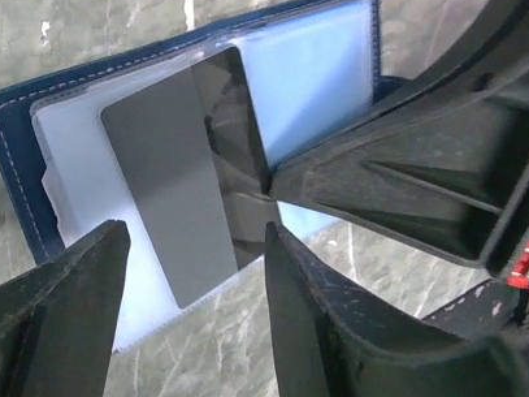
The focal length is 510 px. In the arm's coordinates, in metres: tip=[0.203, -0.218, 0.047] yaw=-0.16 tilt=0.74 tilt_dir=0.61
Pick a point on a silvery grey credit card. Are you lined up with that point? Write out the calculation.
Silvery grey credit card: pixel (177, 182)
Where the gripper would land if lowered vertically: (164, 194)
Gap right in the picture ~ 0.005 m
Gap up in the picture ~ 0.004 m
Picture right, in the arm's axes = (cos(yaw), sin(yaw)) = (cos(-0.16), sin(-0.16)) = (0.987, -0.159)
Picture up, in the arm's axes = (-sin(yaw), cos(yaw)) = (0.159, 0.987)
Move = gap right * picture right + gap up * picture up = 0.005 * (0.987, -0.159) + 0.004 * (0.159, 0.987) = (0.006, 0.003) m
Target = tip + move = (0.203, -0.218) + (0.006, 0.003) = (0.209, -0.215) m
Distance to move = sqrt(0.006**2 + 0.003**2) = 0.007 m
Lined up (within 0.02 m)? 0.007 < 0.02, so yes
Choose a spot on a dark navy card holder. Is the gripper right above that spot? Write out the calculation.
Dark navy card holder: pixel (13, 158)
Where the gripper would land if lowered vertically: (164, 194)
Gap right in the picture ~ -0.046 m
Gap up in the picture ~ 0.021 m
Picture right, in the arm's axes = (cos(yaw), sin(yaw)) = (cos(-0.16), sin(-0.16)) = (0.987, -0.159)
Picture up, in the arm's axes = (-sin(yaw), cos(yaw)) = (0.159, 0.987)
Move = gap right * picture right + gap up * picture up = -0.046 * (0.987, -0.159) + 0.021 * (0.159, 0.987) = (-0.042, 0.028) m
Target = tip + move = (0.203, -0.218) + (-0.042, 0.028) = (0.161, -0.190) m
Distance to move = sqrt((-0.042)**2 + 0.028**2) = 0.050 m
Lined up (within 0.02 m)? 0.050 >= 0.02, so no
